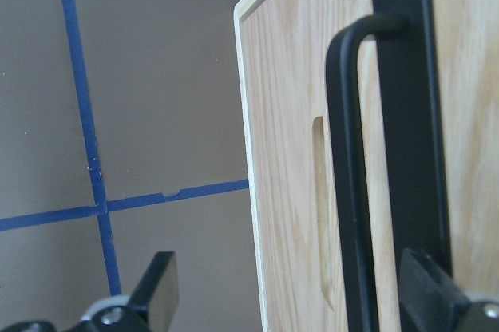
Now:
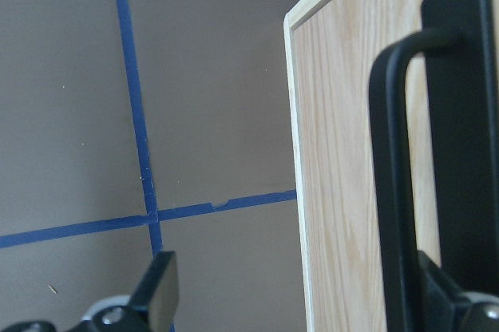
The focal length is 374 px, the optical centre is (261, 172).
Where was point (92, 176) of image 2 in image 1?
[36, 167]
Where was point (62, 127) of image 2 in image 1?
[3, 115]
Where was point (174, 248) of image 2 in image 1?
[125, 239]
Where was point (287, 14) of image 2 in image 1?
[236, 5]
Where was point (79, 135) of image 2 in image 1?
[21, 124]
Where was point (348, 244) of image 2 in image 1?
[294, 229]
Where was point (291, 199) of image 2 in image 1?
[243, 188]
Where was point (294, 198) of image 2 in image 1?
[246, 187]
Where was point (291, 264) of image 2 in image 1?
[244, 252]
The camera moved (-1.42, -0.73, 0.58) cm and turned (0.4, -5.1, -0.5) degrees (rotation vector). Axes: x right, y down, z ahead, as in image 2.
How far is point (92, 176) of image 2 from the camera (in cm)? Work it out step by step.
In image 1: (36, 167)
Lens distortion: small
With the camera's turn undone = (36, 167) rotated by (-0.4, 5.1, 0.5) degrees = (79, 168)
Shift in x = 79 - 92 = -13 px
Pixels from centre = 79 - 261 = -182 px
Depth = (focal length * move right - pixels from centre * move ahead) / shift = (374 * (-1.42) - (-182) * 0.58) / (-13) = (-531.08 - (-105.56)) / (-13) = -425.52 / (-13) = 32.7 cm
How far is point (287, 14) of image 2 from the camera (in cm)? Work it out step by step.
In image 1: (236, 5)
Lens distortion: small
With the camera's turn undone = (236, 5) rotated by (-0.4, 5.1, 0.5) degrees = (271, 8)
Shift in x = 271 - 287 = -16 px
Pixels from centre = 271 - 261 = 10 px
Depth = (focal length * move right - pixels from centre * move ahead) / shift = (374 * (-1.42) - 10 * 0.58) / (-16) = (-531.08 - 5.8) / (-16) = -536.88 / (-16) = 33.6 cm
